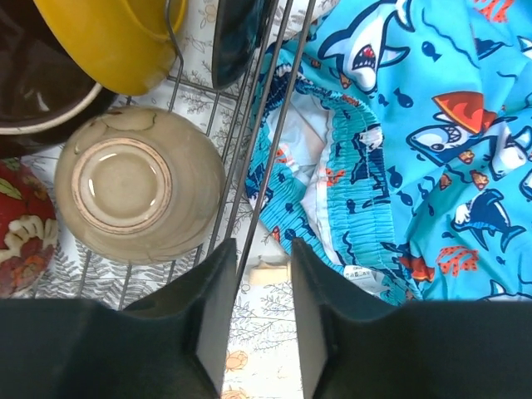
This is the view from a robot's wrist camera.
**Question:** How far away from the viewer does the dark red floral plate at (28, 222) sit?
A: 30.5cm
B: 20.1cm
**Answer:** B: 20.1cm

**Question:** To grab the dark red floral plate at (28, 222), do I steer left or right?
A: right
B: left
**Answer:** B: left

